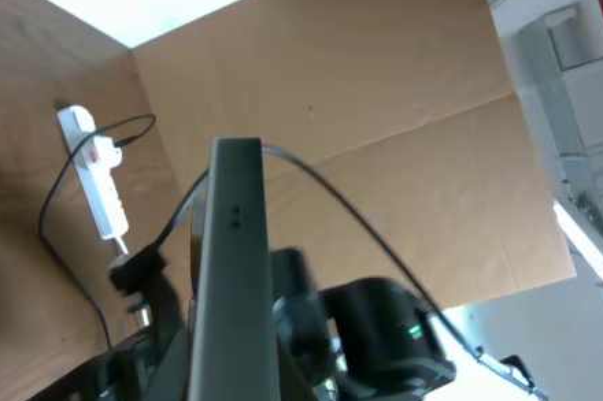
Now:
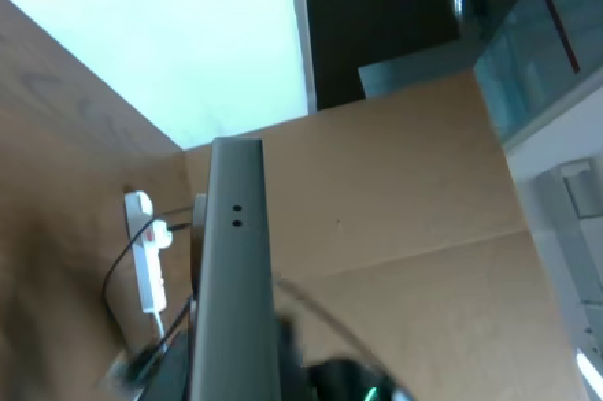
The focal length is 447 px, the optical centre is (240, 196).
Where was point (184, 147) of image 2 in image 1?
[130, 44]
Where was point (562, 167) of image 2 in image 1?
[547, 17]
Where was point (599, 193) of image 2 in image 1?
[584, 41]
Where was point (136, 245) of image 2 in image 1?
[79, 168]
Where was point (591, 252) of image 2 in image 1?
[572, 104]
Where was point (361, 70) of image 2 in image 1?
out of view
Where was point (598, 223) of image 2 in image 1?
[581, 73]
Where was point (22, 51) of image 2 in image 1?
out of view
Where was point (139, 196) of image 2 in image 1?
[74, 112]
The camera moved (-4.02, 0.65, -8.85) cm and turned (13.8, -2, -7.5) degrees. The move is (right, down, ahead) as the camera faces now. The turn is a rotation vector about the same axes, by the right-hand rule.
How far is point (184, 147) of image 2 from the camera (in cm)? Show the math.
Same point in image 1: (130, 44)
Lens distortion: small
With the camera's turn undone = (130, 44) rotated by (-13.8, 2, 7.5) degrees = (164, 146)
Disparity in x = 164 - 184 = -20 px
Pixels from centre = 164 - 240 = -76 px
Depth = (focal length * move right - pixels from centre * move ahead) / disparity = (447 * (-4.02) - (-76) * (-8.85)) / (-20) = (-1796.94 - 672.6) / (-20) = -2469.54 / (-20) = 123.5 cm
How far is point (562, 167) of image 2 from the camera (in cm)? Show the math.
Same point in image 1: (547, 17)
Lens distortion: small
With the camera's turn undone = (547, 17) rotated by (-13.8, 2, 7.5) degrees = (567, 170)
Disparity in x = 567 - 562 = 5 px, too small to triangulate
Estimated depth: about 307.9 cm
